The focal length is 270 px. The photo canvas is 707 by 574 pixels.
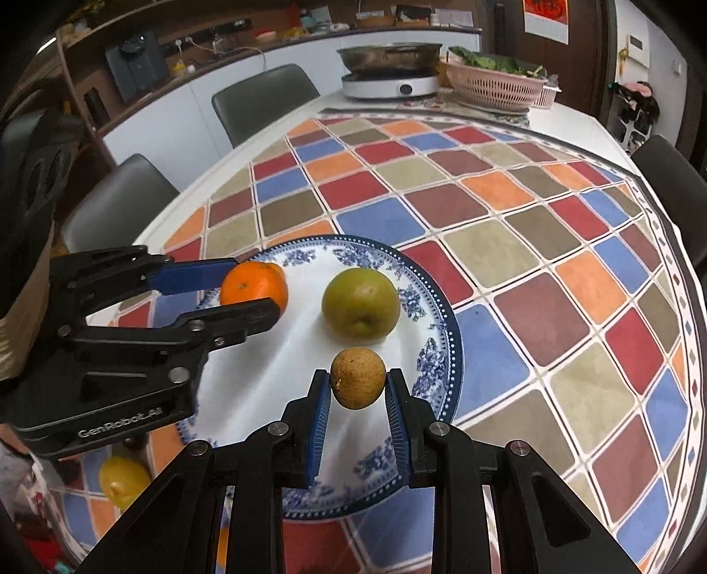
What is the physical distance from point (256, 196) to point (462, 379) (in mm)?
329

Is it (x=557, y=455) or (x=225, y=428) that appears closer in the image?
(x=557, y=455)

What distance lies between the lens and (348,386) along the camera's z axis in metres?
0.109

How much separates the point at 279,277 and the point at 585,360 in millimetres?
224

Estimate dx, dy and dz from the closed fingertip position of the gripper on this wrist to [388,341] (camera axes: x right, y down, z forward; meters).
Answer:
(0.019, -0.012, 0.053)

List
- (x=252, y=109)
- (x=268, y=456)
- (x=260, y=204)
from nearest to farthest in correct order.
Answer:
1. (x=268, y=456)
2. (x=260, y=204)
3. (x=252, y=109)

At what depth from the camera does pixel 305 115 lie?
1.704 feet

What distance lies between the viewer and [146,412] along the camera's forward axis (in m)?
0.063

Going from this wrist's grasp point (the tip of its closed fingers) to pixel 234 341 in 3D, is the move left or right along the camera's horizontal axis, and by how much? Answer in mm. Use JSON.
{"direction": "left", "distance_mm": 57}

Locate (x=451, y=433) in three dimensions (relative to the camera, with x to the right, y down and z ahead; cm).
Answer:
(2.8, 3.9, 7.2)

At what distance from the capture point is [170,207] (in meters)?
0.383

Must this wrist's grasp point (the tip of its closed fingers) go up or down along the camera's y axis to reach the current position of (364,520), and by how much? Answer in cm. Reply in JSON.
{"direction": "down", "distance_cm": 9.0}

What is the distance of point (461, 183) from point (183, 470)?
13.23 inches

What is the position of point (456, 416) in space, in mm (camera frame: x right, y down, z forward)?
(61, 69, 150)

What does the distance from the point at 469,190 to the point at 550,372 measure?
21.1cm

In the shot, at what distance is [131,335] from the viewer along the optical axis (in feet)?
0.245

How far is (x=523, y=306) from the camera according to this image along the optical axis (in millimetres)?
183

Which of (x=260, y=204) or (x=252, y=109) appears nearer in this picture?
(x=260, y=204)

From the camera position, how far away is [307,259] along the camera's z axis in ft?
0.753

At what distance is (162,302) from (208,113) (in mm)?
975

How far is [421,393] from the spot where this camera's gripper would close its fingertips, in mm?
46

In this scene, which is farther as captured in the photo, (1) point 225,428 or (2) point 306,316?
(2) point 306,316

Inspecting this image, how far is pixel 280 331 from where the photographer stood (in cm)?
20.1

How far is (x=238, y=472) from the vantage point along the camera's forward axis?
5.5cm

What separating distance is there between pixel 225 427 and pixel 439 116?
57.1cm

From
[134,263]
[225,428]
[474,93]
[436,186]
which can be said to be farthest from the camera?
[474,93]

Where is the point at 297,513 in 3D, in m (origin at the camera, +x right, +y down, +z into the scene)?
(-0.034, 0.119, 0.118)
